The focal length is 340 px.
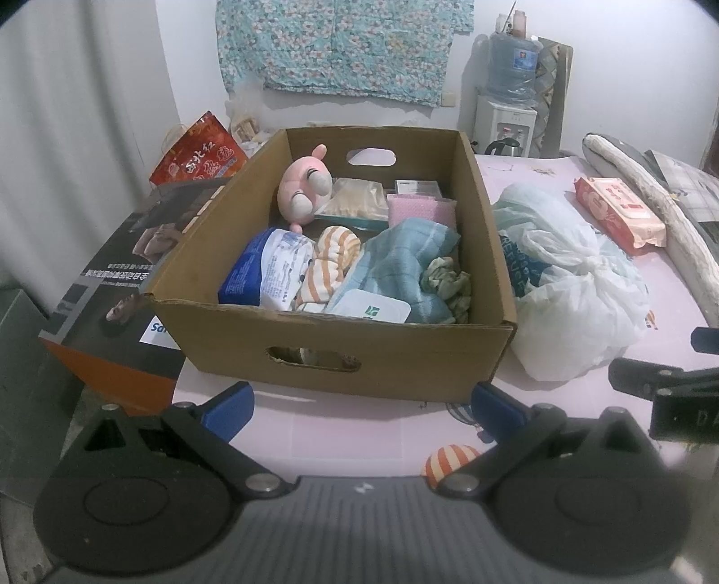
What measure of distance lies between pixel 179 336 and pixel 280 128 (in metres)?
1.767

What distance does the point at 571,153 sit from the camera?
65.94 inches

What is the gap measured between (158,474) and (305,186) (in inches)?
16.06

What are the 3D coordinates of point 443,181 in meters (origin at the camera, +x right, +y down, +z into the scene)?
(0.118, -0.199, 0.506)

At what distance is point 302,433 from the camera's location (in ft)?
0.923

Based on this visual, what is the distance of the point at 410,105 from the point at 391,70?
0.243 m

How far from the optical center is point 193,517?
4.5 cm

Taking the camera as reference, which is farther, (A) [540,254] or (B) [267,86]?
(B) [267,86]

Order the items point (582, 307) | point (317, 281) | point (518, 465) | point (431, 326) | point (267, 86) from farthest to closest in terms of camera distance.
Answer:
point (267, 86)
point (317, 281)
point (582, 307)
point (431, 326)
point (518, 465)

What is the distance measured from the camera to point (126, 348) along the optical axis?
0.402 meters

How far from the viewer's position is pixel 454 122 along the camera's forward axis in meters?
1.696

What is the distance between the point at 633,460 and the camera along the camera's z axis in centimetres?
5.3

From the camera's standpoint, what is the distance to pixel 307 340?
24.7 centimetres

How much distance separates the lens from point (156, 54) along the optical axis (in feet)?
2.829

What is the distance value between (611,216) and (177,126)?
5.029ft

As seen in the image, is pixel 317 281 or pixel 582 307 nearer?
pixel 582 307

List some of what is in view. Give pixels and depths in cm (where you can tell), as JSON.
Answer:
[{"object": "squashy pink plush", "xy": [300, 189], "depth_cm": 41.5}, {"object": "cardboard box", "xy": [346, 355]}]

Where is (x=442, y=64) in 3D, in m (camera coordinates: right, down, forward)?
(0.386, -1.278, 1.415)
